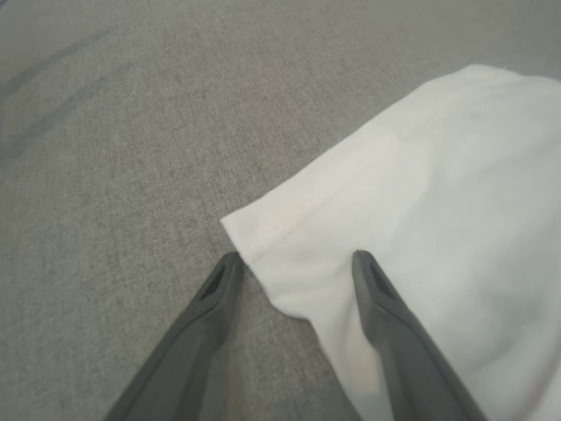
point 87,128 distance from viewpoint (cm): 15
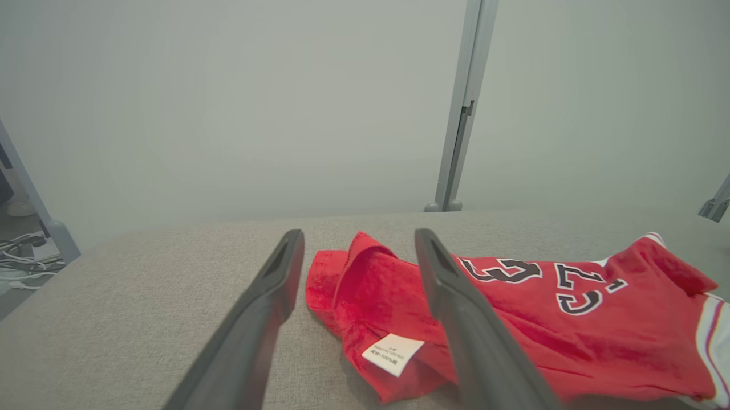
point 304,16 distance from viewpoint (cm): 53
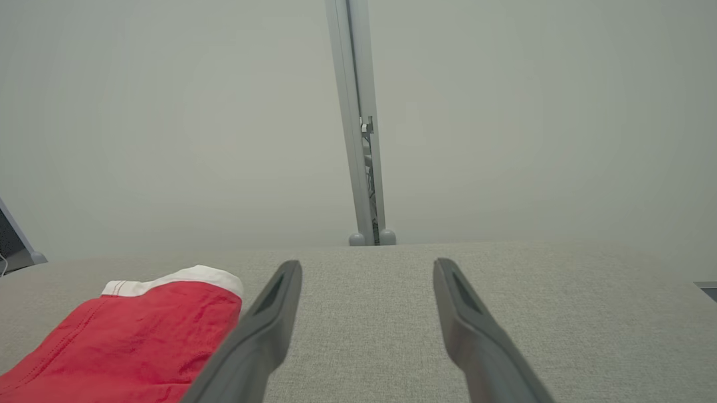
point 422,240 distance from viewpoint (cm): 77
